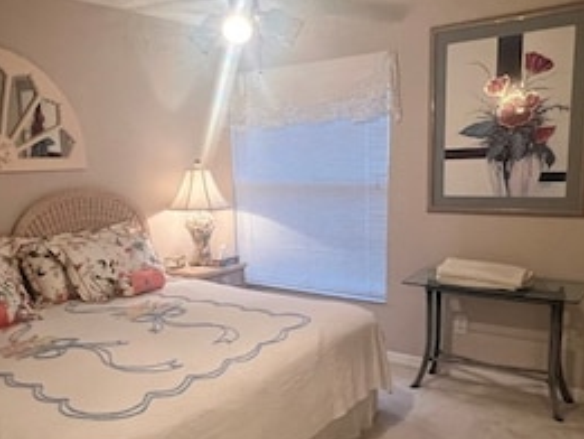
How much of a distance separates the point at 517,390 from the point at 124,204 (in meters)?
2.76

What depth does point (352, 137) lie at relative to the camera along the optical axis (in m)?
3.87

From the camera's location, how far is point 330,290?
414 cm

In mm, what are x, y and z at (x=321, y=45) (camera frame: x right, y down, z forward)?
(177, -1123, 3860)

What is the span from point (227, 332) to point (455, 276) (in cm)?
146

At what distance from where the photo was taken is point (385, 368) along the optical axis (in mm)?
2851

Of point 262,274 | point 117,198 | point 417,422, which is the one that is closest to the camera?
point 417,422

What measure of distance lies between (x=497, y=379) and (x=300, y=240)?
1.65 metres

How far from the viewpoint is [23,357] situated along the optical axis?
83.5 inches

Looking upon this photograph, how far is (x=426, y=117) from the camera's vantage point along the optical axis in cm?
353

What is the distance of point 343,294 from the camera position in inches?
160

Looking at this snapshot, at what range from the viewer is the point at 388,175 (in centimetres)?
374

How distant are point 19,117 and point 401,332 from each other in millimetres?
2761

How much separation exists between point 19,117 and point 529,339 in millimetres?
3258

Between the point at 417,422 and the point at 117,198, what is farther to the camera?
the point at 117,198

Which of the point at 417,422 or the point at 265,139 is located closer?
the point at 417,422

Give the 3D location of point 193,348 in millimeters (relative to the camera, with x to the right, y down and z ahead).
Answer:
(-410, 542, 2228)

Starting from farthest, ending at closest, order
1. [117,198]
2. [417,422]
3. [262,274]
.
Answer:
[262,274]
[117,198]
[417,422]

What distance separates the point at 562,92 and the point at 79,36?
2.83 metres

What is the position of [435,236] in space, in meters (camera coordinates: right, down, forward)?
(0.89, 0.13, 3.58)

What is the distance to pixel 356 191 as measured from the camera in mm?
3920

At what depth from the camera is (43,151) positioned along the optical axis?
336 cm
